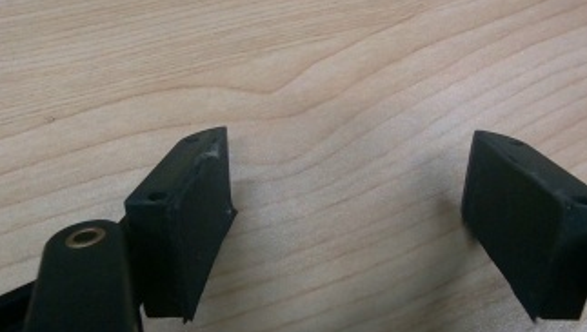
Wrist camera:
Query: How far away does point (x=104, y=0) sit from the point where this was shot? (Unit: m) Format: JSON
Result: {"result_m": 0.14}
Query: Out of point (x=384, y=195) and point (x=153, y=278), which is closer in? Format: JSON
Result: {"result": "point (x=153, y=278)"}
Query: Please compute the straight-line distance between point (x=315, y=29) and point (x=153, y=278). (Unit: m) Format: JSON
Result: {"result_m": 0.10}
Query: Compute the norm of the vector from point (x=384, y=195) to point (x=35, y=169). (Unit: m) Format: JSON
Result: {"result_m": 0.10}
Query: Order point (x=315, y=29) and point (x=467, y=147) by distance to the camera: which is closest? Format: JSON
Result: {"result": "point (x=467, y=147)"}
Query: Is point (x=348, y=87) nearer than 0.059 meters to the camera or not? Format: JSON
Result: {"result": false}
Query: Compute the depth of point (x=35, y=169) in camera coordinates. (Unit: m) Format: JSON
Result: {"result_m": 0.11}
